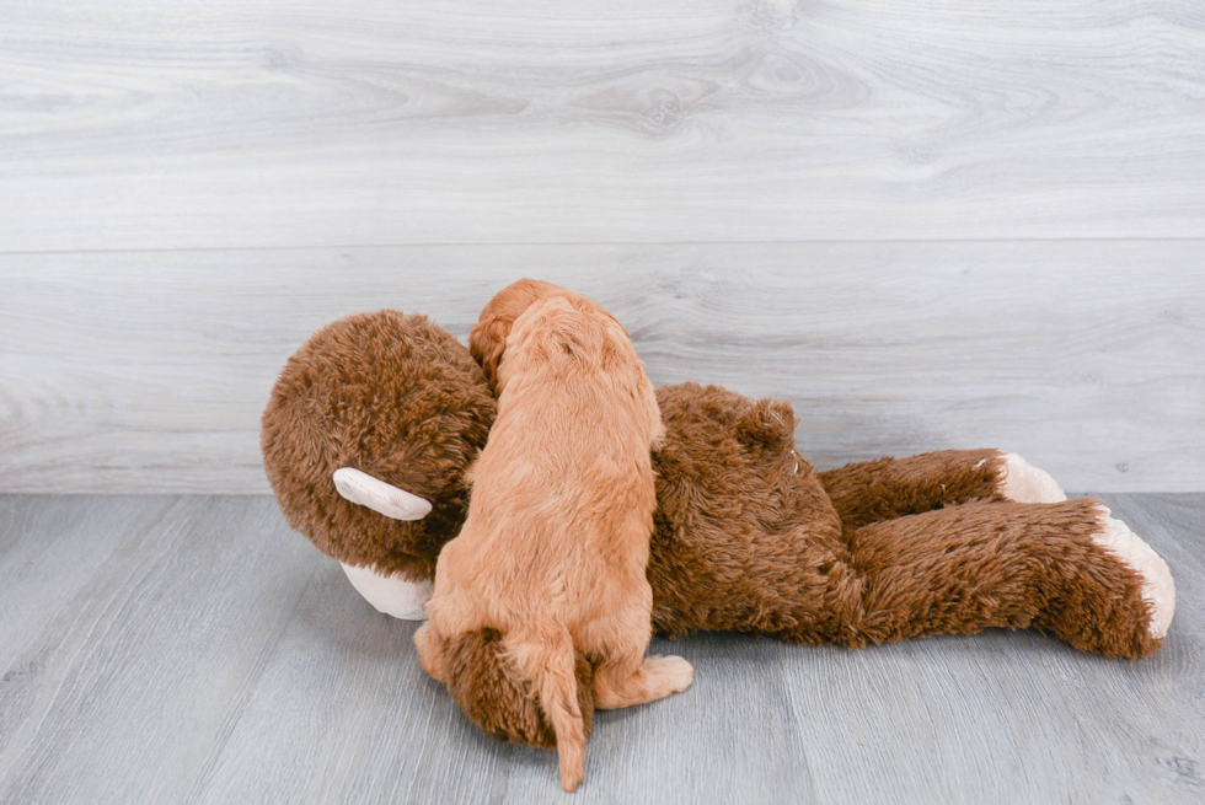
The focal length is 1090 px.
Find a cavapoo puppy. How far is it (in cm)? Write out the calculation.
Location: (558, 516)
Opposite edges: (555, 288), (566, 789)
Span in the image = sqrt((566 - 555)^2 + (789 - 288)^2) = 501 px
True span ≈ 29.7 cm
Distance = focal length * true span / span in the image = 1090 * 29.7 / 501 = 64.6 cm
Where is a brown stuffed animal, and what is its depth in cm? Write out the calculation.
Location: (705, 520)
Opposite edges: (268, 452), (1172, 594)
Span in the image = sqrt((1172 - 268)^2 + (594 - 452)^2) = 915 px
True span ≈ 59.0 cm
Distance = focal length * true span / span in the image = 1090 * 59.0 / 915 = 70.3 cm
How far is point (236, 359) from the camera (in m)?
0.885
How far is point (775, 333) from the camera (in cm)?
85.8
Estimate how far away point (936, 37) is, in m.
0.786
